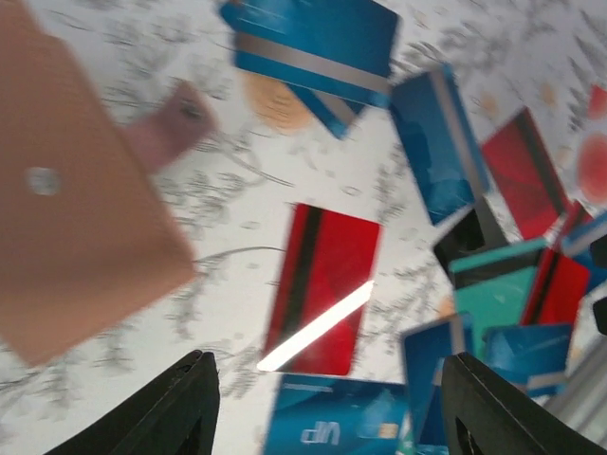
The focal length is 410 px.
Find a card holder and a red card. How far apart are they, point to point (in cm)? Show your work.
Card holder: pixel (52, 239), depth: about 16.0 cm
Red card: pixel (326, 274), depth: about 21.6 cm
Difference in the image plane: about 11.0 cm
Depth difference = 21.6 - 16.0 = 5.6 cm
Straight-line distance = sqrt(difference in the image plane^2 + depth difference^2) = sqrt(11.0^2 + 5.6^2) = 12.3 cm
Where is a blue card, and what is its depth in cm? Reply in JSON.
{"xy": [338, 416], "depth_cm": 22.3}
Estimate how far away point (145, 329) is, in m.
0.180
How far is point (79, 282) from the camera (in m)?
0.166
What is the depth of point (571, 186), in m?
0.298
